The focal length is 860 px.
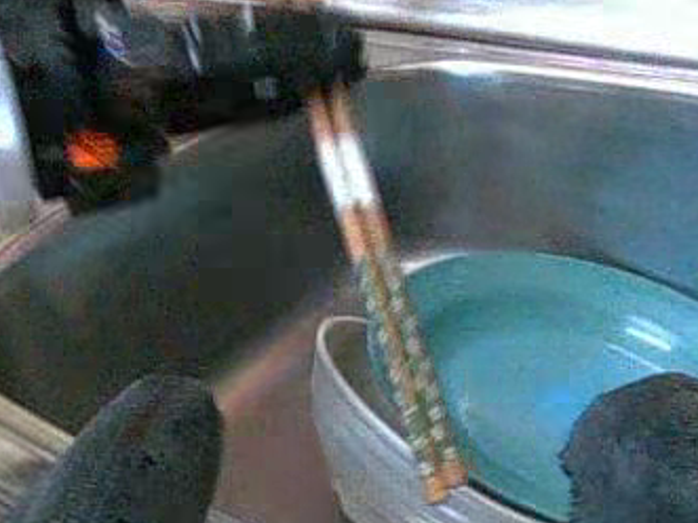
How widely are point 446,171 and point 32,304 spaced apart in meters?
0.279

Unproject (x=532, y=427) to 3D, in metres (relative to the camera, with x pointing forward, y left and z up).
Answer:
(0.435, -0.095, -0.087)

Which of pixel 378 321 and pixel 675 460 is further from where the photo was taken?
pixel 378 321

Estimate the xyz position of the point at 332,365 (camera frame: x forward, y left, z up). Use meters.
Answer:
(0.386, 0.008, -0.049)

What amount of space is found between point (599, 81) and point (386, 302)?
0.969 ft

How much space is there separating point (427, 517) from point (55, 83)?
23.6 centimetres

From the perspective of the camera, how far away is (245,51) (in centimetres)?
24.6

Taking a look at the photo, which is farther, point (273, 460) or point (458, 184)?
point (458, 184)

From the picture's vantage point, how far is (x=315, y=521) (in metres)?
0.411

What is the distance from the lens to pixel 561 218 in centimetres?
53.1

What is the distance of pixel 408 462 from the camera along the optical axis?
352 mm

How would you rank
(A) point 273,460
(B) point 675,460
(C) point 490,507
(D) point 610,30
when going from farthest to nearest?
(D) point 610,30 → (A) point 273,460 → (C) point 490,507 → (B) point 675,460

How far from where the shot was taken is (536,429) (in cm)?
43.5

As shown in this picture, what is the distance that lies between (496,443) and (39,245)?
239 mm

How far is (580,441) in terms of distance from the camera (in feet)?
0.311

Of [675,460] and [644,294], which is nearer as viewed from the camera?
[675,460]

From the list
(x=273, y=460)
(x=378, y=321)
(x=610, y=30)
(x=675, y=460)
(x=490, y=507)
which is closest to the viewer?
(x=675, y=460)

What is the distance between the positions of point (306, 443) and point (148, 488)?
15.30 inches

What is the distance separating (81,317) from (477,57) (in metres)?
0.294

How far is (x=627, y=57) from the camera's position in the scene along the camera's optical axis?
1.730 ft

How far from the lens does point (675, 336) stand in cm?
47.4

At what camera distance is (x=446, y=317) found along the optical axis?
490mm

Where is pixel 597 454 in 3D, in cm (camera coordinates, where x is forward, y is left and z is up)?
(9.1, -2.7, -2.1)
